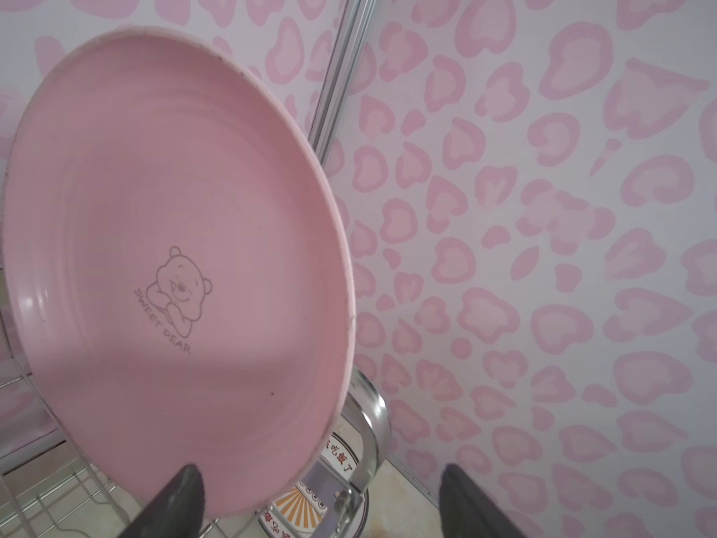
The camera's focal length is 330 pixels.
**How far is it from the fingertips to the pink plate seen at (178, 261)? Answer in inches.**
Roughly 4.6 in.

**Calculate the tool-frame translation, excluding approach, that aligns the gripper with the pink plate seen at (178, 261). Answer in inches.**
2.6 in left and 1.1 in up.

